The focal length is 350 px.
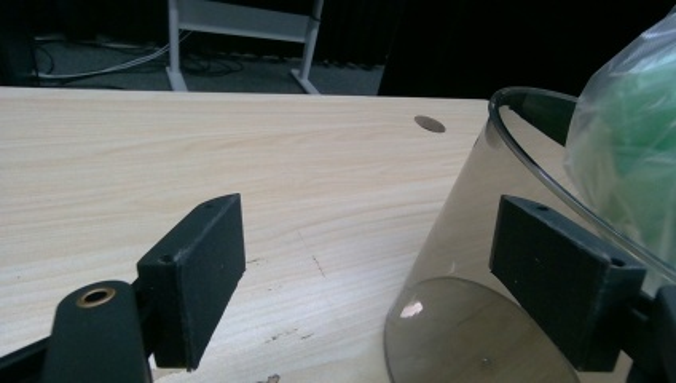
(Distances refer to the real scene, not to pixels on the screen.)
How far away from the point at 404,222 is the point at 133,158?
247mm

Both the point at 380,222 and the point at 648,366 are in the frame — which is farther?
the point at 380,222

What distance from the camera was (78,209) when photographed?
0.793 feet

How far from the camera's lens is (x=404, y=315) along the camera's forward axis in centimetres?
19.1

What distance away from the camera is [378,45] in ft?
8.950

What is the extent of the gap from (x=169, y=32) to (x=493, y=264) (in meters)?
1.975

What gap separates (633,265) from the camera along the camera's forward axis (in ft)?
0.211

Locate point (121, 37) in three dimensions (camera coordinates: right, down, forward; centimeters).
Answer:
(-121.9, -86.9, 193.5)

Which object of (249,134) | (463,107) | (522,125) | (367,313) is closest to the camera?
(522,125)

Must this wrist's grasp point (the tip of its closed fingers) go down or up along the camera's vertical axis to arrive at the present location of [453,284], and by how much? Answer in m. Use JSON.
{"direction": "down", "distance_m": 0.032}

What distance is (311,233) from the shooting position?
0.283 m

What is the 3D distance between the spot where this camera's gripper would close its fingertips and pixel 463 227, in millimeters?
49

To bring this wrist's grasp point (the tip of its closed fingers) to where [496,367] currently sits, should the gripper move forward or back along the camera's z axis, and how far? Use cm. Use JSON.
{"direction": "forward", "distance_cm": 2.4}

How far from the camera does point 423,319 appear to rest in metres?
0.170

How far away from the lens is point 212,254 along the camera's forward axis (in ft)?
0.246

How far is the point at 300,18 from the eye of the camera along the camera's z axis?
78.28 inches

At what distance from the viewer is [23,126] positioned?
0.954ft

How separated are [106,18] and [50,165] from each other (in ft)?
6.867

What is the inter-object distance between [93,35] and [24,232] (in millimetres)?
2186

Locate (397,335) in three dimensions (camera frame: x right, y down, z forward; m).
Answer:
(0.034, 0.083, 0.198)

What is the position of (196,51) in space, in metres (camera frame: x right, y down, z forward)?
(-0.890, -0.881, 2.170)

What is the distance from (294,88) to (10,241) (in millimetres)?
2045

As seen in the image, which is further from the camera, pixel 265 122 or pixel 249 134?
pixel 265 122

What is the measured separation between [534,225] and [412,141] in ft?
1.268

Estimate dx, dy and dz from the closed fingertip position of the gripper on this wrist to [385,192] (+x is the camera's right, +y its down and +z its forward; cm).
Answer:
(3.8, -0.7, 24.1)

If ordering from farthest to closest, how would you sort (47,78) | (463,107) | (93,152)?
1. (47,78)
2. (463,107)
3. (93,152)

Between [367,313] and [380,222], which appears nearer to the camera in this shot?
[367,313]
